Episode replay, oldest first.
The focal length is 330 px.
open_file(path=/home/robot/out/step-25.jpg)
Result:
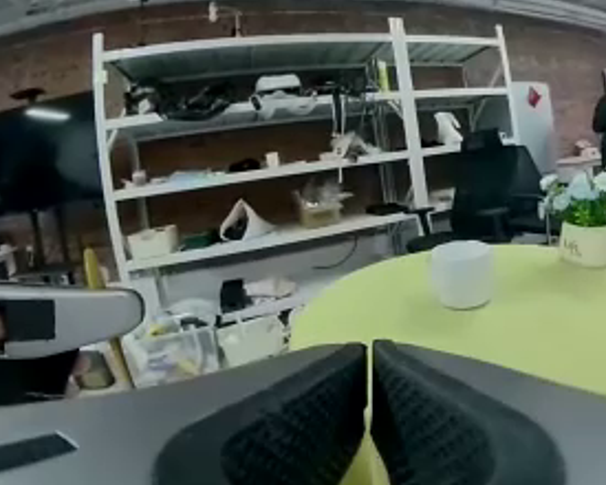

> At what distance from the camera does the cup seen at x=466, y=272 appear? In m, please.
Looks like 0.50 m.
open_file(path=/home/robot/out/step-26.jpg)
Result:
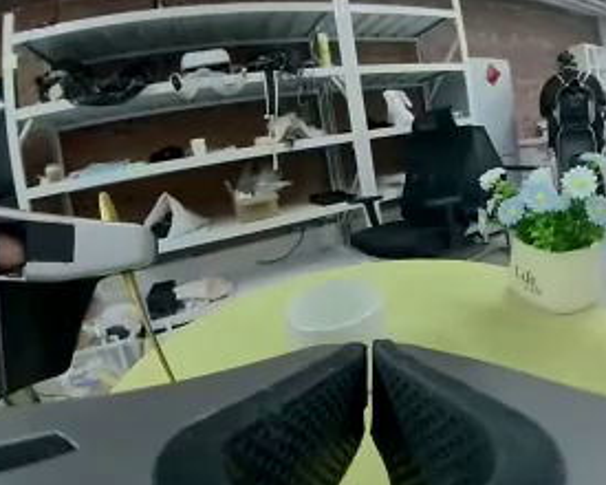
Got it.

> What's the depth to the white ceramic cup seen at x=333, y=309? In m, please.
It's 0.40 m away.
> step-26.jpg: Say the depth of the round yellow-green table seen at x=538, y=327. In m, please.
I'd estimate 0.36 m.
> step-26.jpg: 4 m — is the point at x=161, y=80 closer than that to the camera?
Yes
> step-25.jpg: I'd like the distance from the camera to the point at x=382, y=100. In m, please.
I'd estimate 2.18 m.
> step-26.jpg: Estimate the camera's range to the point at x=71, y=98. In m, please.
Maybe 1.61 m.
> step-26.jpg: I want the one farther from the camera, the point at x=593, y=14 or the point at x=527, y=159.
The point at x=593, y=14.
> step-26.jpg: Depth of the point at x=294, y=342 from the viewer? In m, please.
It's roughly 0.35 m from the lens.
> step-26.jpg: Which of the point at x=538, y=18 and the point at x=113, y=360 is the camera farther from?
The point at x=538, y=18 is further.
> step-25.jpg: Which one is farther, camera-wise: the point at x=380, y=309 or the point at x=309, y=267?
It's the point at x=309, y=267.
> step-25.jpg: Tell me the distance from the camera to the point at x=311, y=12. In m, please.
The camera is 2.60 m from the point at x=311, y=12.
